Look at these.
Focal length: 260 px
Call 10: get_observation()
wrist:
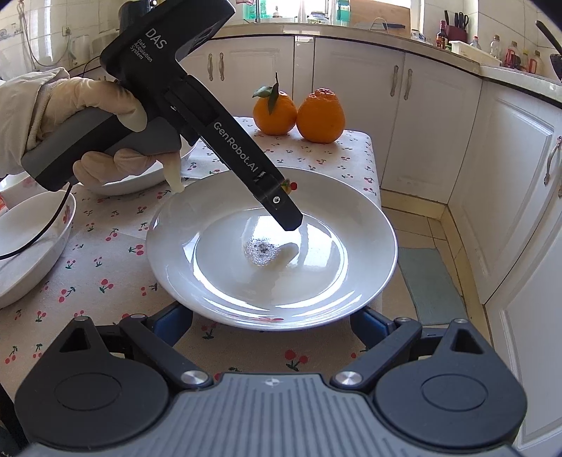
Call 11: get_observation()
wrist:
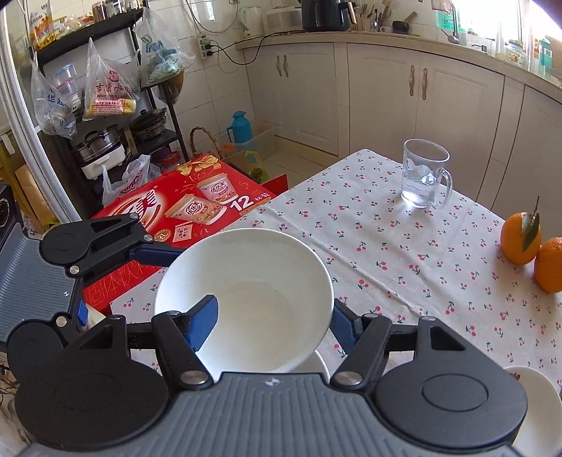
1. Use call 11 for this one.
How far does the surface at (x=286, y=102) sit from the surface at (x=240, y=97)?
39.5 cm.
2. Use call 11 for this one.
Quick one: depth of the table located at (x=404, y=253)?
33.9 cm.
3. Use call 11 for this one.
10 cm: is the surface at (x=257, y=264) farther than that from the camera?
Yes.
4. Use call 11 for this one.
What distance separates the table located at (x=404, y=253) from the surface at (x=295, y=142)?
153.1 cm.
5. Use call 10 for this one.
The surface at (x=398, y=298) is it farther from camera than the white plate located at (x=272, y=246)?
Yes.
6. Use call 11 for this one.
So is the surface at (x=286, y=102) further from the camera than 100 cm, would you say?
Yes.
